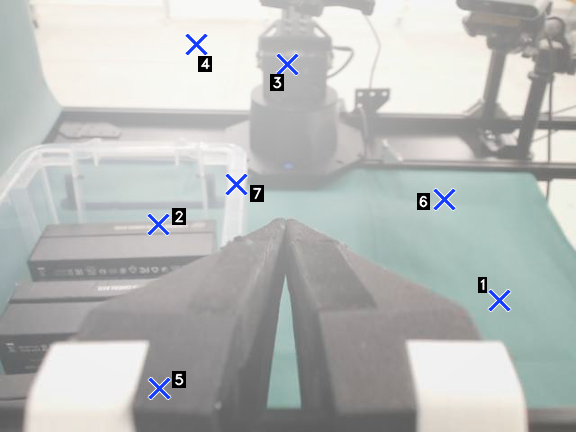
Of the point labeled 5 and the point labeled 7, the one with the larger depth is the point labeled 7.
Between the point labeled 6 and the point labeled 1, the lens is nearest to the point labeled 1.
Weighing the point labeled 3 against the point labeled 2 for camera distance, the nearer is the point labeled 2.
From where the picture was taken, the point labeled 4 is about three hundred ninety-six centimetres away.
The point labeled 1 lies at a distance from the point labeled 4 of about three hundred sixty-nine centimetres.
